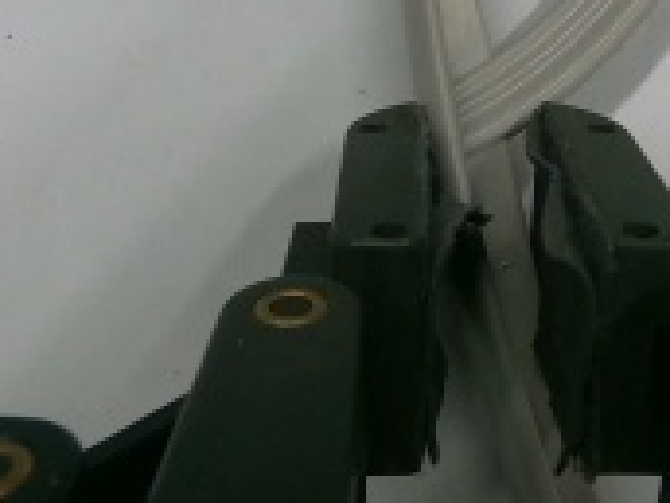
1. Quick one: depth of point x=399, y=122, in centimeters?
9.8 cm
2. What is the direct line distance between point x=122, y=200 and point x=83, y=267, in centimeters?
1.0 cm
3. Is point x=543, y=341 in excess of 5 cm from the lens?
Yes
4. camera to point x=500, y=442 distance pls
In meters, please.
0.099 m
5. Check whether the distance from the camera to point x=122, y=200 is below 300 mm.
Yes
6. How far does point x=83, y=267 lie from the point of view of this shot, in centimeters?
11.5 cm
